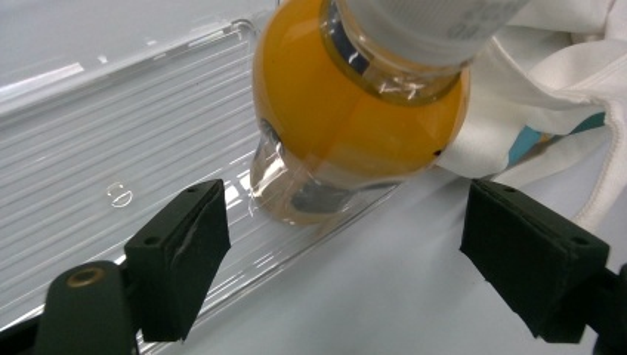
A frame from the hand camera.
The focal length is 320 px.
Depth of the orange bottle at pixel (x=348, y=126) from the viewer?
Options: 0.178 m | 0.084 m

0.084 m

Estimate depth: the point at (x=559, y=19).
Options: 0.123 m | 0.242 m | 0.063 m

0.242 m

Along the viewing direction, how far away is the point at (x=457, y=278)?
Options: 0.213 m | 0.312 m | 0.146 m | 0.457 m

0.213 m

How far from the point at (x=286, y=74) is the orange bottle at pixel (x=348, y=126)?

0.022 m.

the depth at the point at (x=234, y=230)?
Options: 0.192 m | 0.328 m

0.192 m

